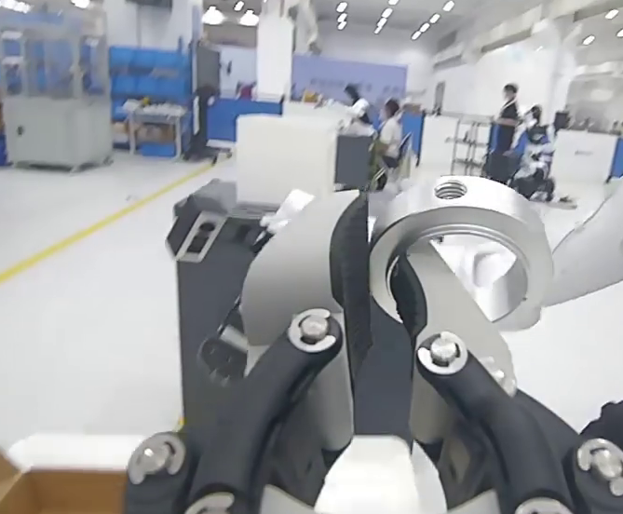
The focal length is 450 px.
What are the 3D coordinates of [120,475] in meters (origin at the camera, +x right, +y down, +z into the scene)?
(-0.233, 0.268, 0.585)

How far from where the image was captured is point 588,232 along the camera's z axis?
46.7 cm

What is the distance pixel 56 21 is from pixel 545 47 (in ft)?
22.611

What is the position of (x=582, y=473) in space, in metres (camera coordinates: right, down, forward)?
(0.045, 0.036, 0.069)

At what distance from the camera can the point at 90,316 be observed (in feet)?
8.493

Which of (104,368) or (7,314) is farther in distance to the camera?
(7,314)

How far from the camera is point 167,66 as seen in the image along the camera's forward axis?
641.4 centimetres

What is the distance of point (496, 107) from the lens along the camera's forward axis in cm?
663.3

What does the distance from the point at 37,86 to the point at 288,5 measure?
4.010 meters

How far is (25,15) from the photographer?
558.1 centimetres

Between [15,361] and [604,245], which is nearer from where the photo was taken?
[604,245]

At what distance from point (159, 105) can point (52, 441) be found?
6.668 metres

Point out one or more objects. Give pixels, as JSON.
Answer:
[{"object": "metal ring", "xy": [496, 209]}]

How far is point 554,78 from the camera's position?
21.425 ft

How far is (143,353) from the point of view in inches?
90.09

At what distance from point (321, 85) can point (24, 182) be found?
425.6 cm

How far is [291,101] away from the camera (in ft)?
22.109

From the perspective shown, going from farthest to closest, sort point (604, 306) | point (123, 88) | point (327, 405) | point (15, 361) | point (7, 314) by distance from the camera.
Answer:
point (123, 88)
point (604, 306)
point (7, 314)
point (15, 361)
point (327, 405)
